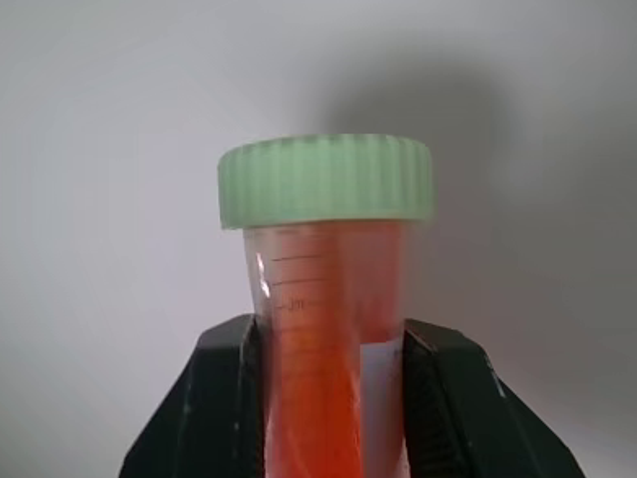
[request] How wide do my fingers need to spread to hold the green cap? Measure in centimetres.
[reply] 1.1cm
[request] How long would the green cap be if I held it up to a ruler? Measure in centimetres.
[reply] 3.0cm
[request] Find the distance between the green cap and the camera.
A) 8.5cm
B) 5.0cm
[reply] A)
